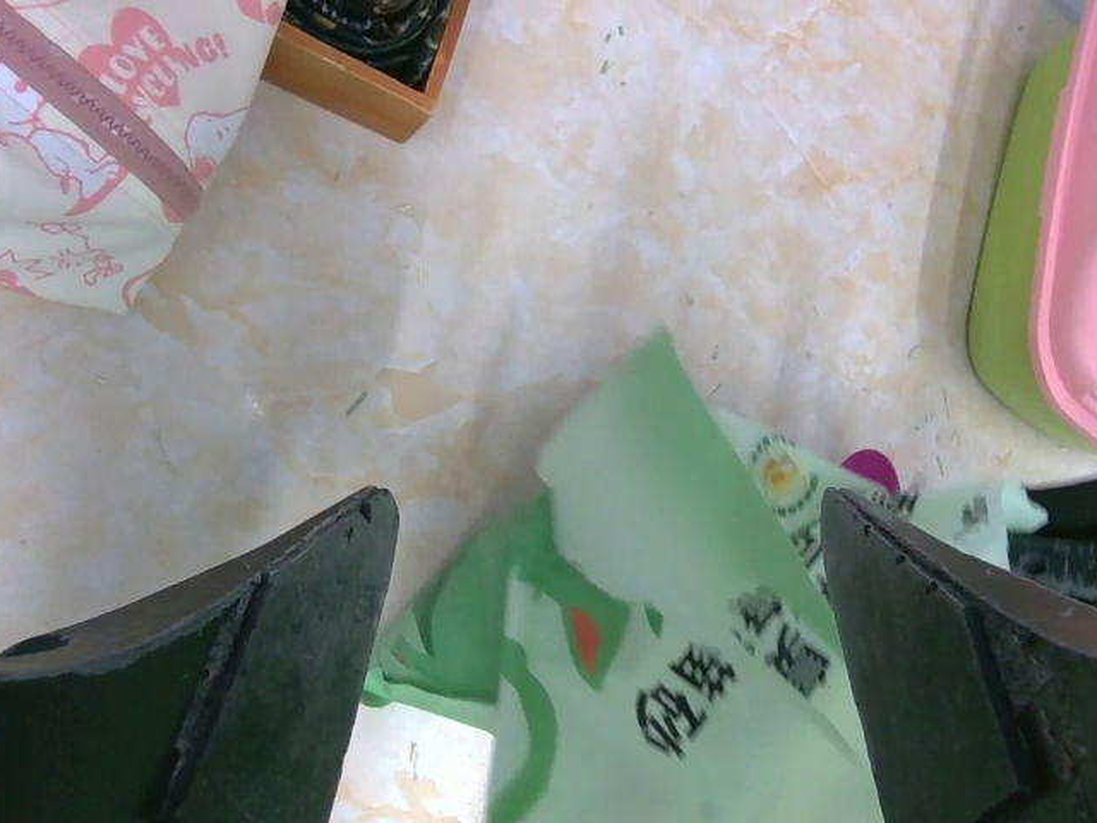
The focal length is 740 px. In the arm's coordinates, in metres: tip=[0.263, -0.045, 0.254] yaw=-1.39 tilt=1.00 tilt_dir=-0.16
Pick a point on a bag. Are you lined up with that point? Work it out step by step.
Bag: at (57, 107)
Where the gripper would land, going straight down: (374, 471)
Offset right in the picture: about -0.122 m
Offset up in the picture: about 0.125 m
Picture right, in the arm's axes = (cos(yaw), sin(yaw)) = (cos(-1.39), sin(-1.39)) = (0.180, -0.984)
Picture up, in the arm's axes = (-sin(yaw), cos(yaw)) = (0.984, 0.180)
Move = offset right * picture right + offset up * picture up = -0.122 * (0.180, -0.984) + 0.125 * (0.984, 0.180) = (0.101, 0.143) m
Goal = tip + move = (0.263, -0.045) + (0.101, 0.143) = (0.364, 0.098) m
Distance to move = sqrt(0.101^2 + 0.143^2) = 0.175 m
Lined up (within 0.02 m)? 0.175 >= 0.02, so no
